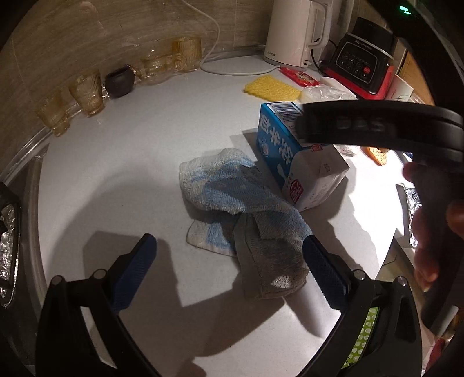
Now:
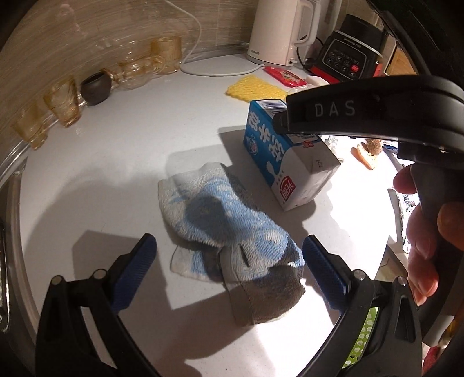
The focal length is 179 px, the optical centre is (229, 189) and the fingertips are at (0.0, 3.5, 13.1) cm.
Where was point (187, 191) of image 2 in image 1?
[207, 172]
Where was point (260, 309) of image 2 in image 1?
[268, 281]
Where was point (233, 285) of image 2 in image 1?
[245, 256]
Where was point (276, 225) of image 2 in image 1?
[286, 201]
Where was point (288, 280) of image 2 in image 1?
[296, 252]
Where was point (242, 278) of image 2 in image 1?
[253, 249]
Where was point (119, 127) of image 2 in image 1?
[142, 117]
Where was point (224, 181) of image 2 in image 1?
[241, 162]
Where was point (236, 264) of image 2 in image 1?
[249, 235]
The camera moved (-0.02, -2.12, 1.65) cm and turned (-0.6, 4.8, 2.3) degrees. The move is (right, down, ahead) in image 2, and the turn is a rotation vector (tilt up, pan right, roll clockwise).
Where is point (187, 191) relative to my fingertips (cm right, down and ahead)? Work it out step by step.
Match in image 1: (207, 172)
Lens distortion: small
Corrected for the turn = (207, 172) rotated by (0.6, -4.8, -2.3) degrees = (191, 171)
Disparity in y = 171 - 191 = -20 px
Pixels from centre = 171 - 189 = -18 px
Depth = (focal length * move down - pixels from centre * move ahead) / disparity = (179 * (-2.12) - (-18) * 1.65) / (-20) = (-379.48 - (-29.7)) / (-20) = -349.78 / (-20) = 17.5 cm
Right of the camera = (x - centre x) * depth / focal length = (187 - 229) * 17.5 / 179 = -4.1 cm
Down from the camera = (y - centre y) * depth / focal length = (191 - 189) * 17.5 / 179 = 0.2 cm
Offset = (right, down, depth) - fingertips = (-4.1, 0.2, 17.5) - (0.0, 3.5, 13.1) = (-4.1, -3.3, 4.4) cm
Between the fingers? no
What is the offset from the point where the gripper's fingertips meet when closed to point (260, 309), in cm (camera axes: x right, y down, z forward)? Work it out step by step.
Match in image 1: (268, 281)
Lens distortion: too large to triangulate
Estimated depth ~ 11.6 cm
Right of the camera ~ 2.5 cm
Down from the camera ~ 9.5 cm
Offset = (right, down, depth) - fingertips = (2.5, 9.5, 11.6) - (0.0, 3.5, 13.1) = (2.5, 6.0, -1.5) cm
Between the fingers? no
